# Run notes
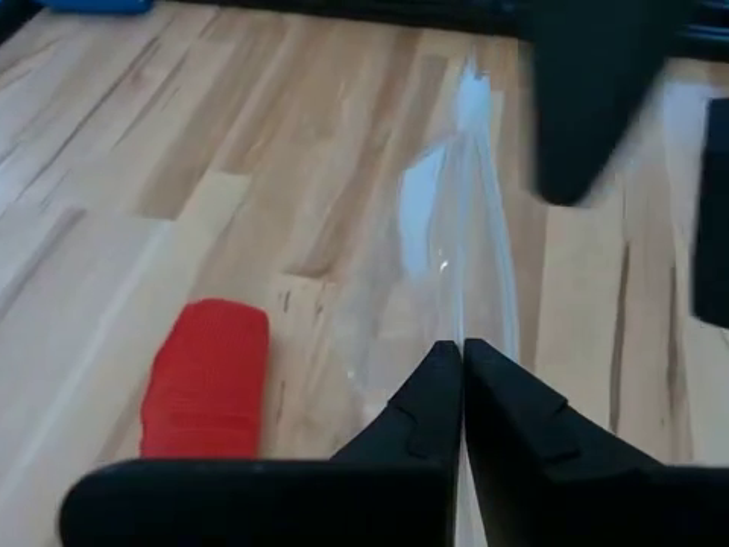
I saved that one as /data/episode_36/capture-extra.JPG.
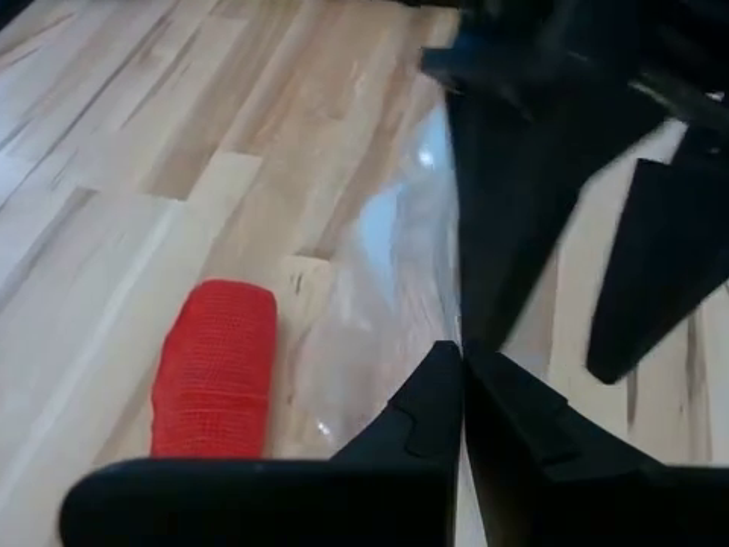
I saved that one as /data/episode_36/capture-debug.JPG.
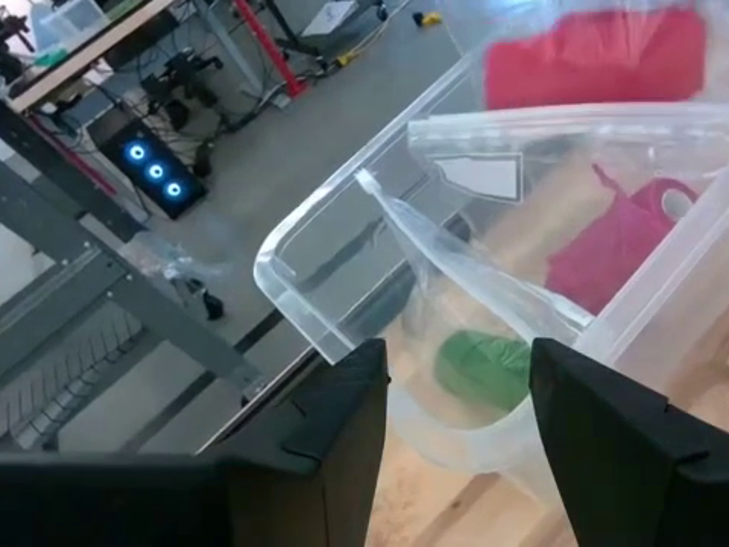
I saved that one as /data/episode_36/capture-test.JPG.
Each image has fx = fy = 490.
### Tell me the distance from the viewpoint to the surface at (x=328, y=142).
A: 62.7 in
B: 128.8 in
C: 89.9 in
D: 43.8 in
C: 89.9 in

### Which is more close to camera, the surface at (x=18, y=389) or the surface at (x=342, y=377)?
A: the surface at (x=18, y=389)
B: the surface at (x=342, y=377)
B: the surface at (x=342, y=377)

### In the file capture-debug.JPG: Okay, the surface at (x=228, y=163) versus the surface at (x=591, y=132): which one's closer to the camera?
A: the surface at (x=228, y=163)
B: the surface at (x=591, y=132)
B: the surface at (x=591, y=132)

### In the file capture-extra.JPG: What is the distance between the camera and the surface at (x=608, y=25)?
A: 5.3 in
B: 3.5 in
B: 3.5 in

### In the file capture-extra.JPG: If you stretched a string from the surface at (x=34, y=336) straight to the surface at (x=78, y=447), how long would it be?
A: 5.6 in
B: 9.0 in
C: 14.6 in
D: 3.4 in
D: 3.4 in

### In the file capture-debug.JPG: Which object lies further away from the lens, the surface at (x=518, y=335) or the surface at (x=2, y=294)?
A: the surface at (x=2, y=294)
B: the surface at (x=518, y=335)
A: the surface at (x=2, y=294)

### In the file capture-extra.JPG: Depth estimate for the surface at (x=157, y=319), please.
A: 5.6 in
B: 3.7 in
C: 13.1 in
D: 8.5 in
C: 13.1 in

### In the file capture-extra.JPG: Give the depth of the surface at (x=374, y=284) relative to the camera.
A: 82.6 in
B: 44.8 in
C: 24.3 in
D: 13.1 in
D: 13.1 in

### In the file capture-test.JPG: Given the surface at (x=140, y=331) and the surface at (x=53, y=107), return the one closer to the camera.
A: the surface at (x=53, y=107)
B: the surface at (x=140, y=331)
B: the surface at (x=140, y=331)

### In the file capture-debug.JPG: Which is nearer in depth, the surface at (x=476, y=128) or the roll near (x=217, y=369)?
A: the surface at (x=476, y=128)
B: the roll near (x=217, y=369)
A: the surface at (x=476, y=128)

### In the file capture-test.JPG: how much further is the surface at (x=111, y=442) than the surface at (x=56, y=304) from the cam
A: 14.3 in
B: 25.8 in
B: 25.8 in

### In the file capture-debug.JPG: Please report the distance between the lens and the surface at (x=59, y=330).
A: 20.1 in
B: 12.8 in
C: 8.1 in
B: 12.8 in

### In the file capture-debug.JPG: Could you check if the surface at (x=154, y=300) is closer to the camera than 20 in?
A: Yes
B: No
A: Yes

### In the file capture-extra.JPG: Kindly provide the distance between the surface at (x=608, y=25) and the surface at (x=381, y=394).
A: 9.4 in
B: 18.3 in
A: 9.4 in

